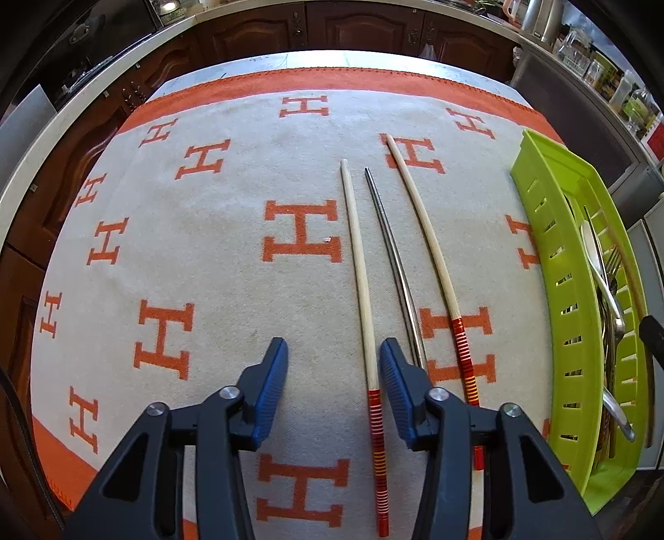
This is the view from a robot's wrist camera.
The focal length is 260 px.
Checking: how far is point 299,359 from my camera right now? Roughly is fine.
About 126 mm.
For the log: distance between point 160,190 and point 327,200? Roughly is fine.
About 145 mm.
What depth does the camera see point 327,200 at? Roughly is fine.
About 161 mm.
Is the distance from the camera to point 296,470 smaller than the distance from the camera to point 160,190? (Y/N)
Y.
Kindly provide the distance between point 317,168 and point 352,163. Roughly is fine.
About 27 mm.
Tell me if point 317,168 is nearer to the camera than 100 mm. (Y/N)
N.
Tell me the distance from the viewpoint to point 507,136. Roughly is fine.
About 201 mm.
